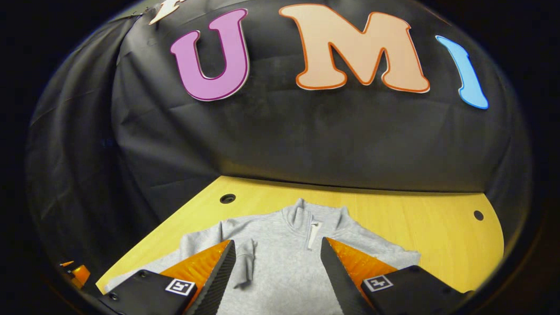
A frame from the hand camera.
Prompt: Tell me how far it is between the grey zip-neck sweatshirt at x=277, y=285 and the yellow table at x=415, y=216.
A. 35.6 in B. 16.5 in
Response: B. 16.5 in

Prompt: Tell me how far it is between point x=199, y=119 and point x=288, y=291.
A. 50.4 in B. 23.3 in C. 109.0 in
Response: B. 23.3 in

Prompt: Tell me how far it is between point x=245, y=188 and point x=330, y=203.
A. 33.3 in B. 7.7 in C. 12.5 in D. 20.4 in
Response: C. 12.5 in

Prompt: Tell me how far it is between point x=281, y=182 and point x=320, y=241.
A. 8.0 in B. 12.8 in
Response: B. 12.8 in

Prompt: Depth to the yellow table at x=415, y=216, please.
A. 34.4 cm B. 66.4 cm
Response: A. 34.4 cm

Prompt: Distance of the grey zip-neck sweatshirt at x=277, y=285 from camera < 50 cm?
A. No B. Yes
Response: B. Yes

